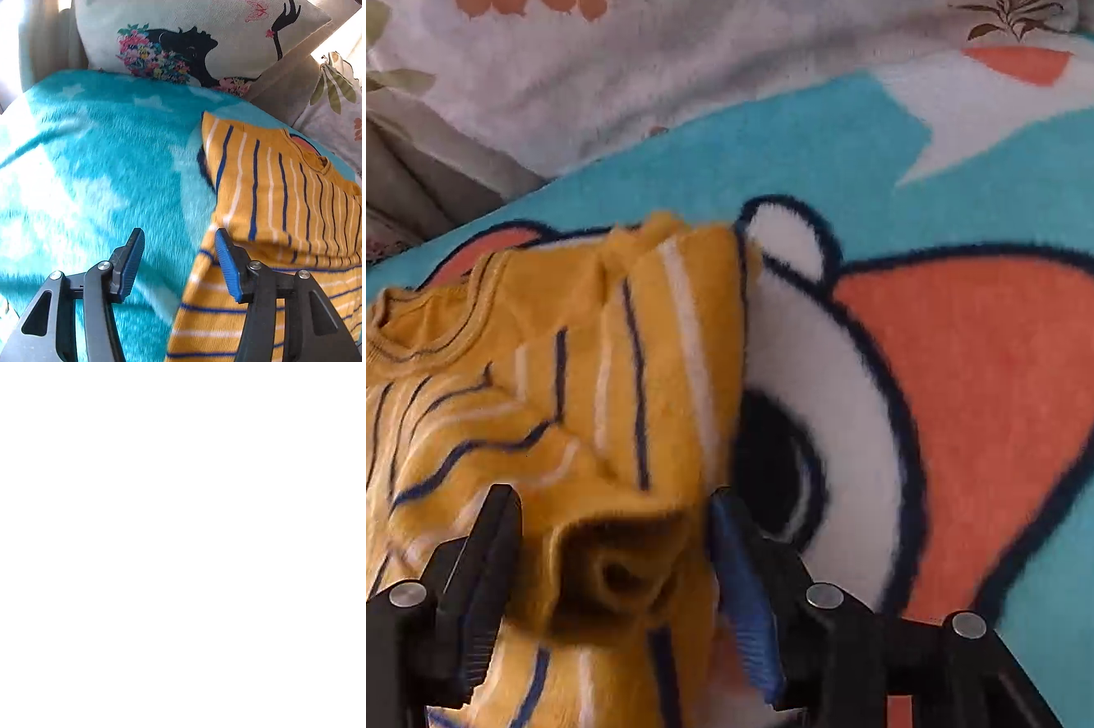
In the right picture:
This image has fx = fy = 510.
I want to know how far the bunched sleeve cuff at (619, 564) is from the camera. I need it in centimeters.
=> 10.1 cm
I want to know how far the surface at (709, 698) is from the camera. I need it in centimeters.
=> 12.0 cm
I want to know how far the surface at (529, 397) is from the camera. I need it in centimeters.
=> 16.7 cm
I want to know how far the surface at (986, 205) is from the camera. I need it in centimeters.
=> 16.5 cm
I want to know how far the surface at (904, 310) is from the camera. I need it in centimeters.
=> 16.3 cm
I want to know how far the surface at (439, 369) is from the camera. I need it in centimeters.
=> 23.2 cm
